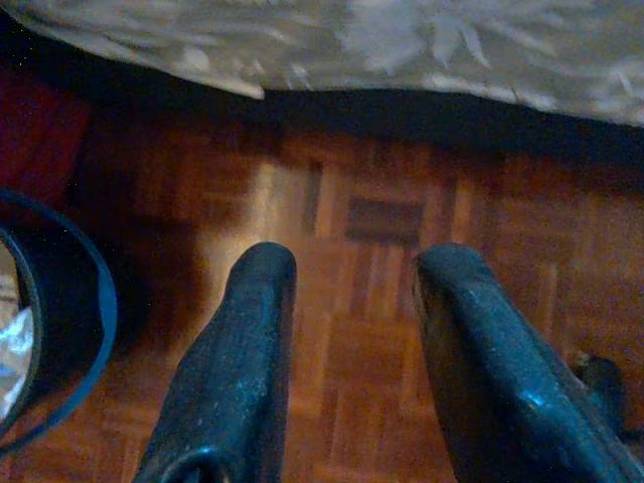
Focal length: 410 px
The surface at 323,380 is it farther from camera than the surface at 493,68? Yes.
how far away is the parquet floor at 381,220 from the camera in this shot 69.0 centimetres.
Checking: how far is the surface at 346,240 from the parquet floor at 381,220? 6.9 centimetres.
